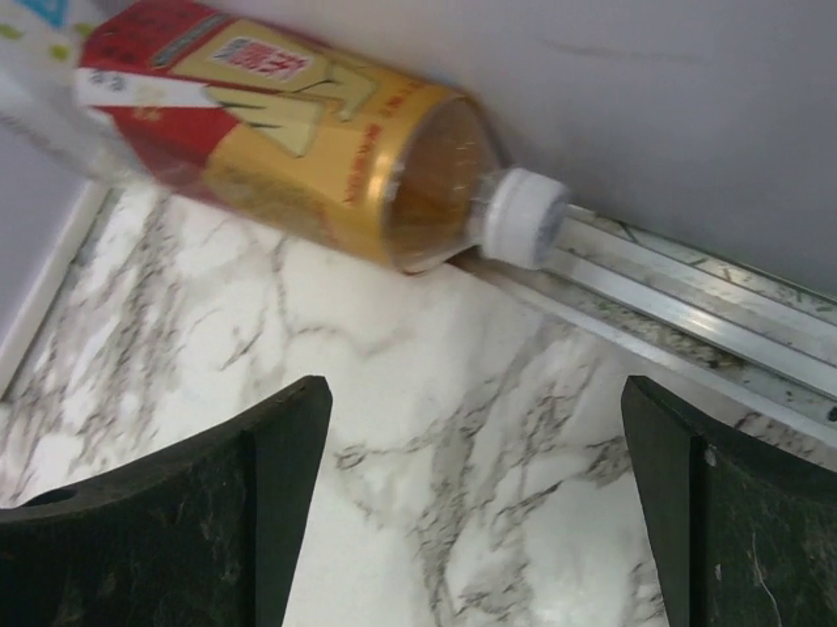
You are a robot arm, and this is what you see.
**To grab the white cap seen at (527, 210) from the side while staying clear of the yellow-orange bottle seen at (283, 130), approach from its right or left side, camera's view?**
right

**If this photo were placed immediately to the right of another photo, would the yellow-orange bottle seen at (283, 130) be closer to the join than to this photo's outer edge?**
yes

